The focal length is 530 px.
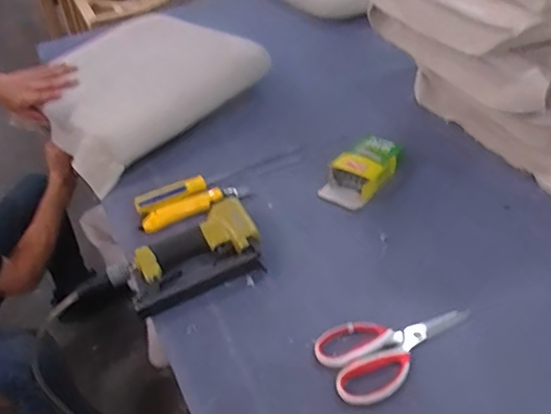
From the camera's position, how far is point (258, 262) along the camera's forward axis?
2.425ft

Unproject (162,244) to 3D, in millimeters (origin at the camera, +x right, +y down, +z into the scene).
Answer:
(-169, 57, 793)

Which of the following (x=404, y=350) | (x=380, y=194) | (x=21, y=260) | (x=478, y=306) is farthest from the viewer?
(x=21, y=260)

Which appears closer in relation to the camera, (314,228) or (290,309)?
(290,309)

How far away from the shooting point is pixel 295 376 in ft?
2.036

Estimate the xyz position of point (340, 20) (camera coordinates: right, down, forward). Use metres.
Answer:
(0.175, -0.505, 1.433)

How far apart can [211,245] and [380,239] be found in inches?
9.84

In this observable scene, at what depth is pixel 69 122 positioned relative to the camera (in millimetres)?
1094

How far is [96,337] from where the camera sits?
1786 millimetres

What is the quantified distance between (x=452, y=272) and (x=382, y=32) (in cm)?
48.6

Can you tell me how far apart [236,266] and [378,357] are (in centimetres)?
23.1

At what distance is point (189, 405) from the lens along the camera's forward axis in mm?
615

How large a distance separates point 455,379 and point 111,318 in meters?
1.375

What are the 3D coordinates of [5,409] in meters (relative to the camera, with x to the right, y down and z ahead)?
(-0.726, 0.544, 1.423)

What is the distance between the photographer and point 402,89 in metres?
1.121

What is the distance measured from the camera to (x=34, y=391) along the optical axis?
140.0cm

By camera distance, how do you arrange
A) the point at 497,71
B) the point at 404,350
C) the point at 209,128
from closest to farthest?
the point at 404,350, the point at 497,71, the point at 209,128

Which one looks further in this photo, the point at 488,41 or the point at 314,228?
the point at 314,228

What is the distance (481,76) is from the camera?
0.788 m

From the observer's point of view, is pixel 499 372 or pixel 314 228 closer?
pixel 499 372

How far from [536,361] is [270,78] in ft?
2.438

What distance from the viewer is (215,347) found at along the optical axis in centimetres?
66.0

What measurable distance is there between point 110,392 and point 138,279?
1.039m
